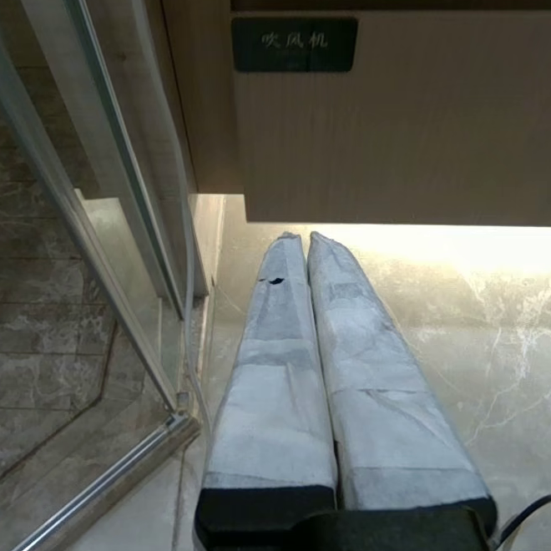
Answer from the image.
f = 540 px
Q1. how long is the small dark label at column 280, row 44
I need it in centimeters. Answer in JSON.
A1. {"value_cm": 10.1}

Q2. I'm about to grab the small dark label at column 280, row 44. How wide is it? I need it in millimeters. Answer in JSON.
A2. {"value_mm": 45}

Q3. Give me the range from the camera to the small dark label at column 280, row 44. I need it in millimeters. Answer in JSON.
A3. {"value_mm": 453}

